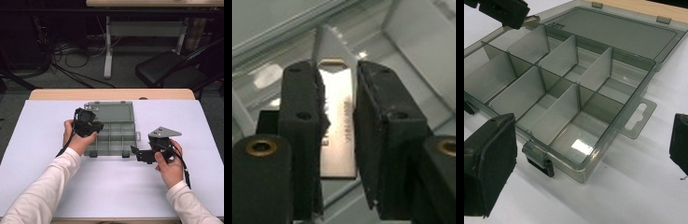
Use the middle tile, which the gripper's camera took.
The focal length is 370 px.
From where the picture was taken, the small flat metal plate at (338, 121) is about 0.10 m away.
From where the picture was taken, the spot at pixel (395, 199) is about 0.08 m away.
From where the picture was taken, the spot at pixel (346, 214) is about 0.17 m away.
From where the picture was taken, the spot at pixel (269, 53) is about 0.15 m away.
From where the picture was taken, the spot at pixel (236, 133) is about 0.17 m away.
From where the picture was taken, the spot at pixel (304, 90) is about 0.09 m away.
